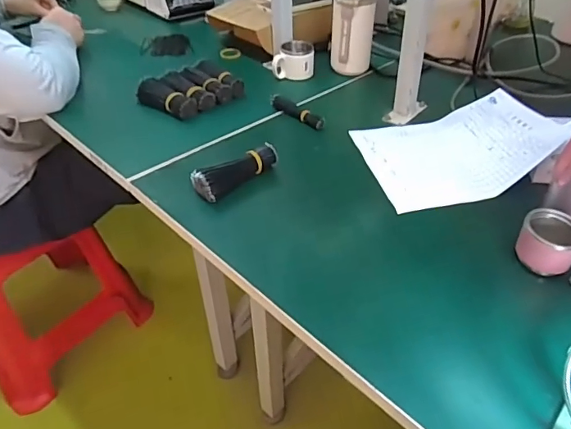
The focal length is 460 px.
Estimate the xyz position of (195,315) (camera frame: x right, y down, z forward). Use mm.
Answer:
(-243, 281, 1368)

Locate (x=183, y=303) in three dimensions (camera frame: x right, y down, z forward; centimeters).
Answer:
(-28.2, 25.0, 139.1)

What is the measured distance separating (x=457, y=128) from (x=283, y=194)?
1.046 ft

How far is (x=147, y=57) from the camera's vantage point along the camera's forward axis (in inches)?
39.57

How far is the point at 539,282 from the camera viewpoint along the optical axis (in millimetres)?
524

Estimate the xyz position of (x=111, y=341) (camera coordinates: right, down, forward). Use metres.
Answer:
(-0.461, 0.339, 1.345)

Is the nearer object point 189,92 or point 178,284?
point 189,92

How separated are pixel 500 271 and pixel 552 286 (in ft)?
0.201

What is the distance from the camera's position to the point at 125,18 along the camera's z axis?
1.223 m

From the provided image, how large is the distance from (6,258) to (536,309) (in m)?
1.034

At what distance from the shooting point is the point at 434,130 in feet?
2.484

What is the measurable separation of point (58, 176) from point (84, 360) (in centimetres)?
57.1

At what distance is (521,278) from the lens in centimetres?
53.3

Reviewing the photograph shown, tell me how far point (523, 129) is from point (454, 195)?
0.184 m

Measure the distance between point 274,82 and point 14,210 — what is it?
0.562 meters

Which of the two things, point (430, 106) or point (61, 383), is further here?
point (61, 383)

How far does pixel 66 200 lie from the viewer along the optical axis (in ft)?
3.298

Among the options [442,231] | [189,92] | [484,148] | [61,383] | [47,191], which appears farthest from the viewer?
[61,383]

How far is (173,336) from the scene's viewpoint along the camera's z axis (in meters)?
1.350

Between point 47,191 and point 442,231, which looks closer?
point 442,231

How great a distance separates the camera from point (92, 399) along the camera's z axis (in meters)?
1.268

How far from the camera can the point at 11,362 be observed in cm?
115.6

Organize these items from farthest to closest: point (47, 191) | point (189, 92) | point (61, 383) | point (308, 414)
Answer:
point (61, 383), point (308, 414), point (47, 191), point (189, 92)
